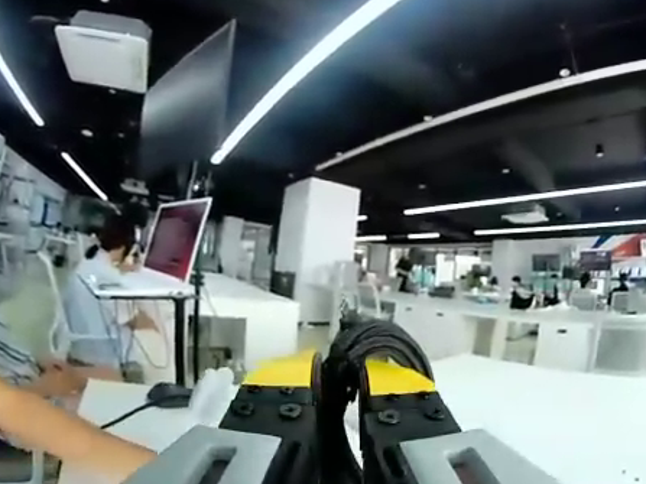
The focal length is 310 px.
From the lens, the laptop near <175, 240> is about 0.81 m away.
In the real scene, pixel <260, 25> and the laptop near <175, 240> are separated by 2.16 m, point to point.
The photo places pixel <286, 330> at a depth of 2.16 m.
Between pixel <573, 136> and pixel <305, 140>, the one that comes first in depth is pixel <573, 136>.
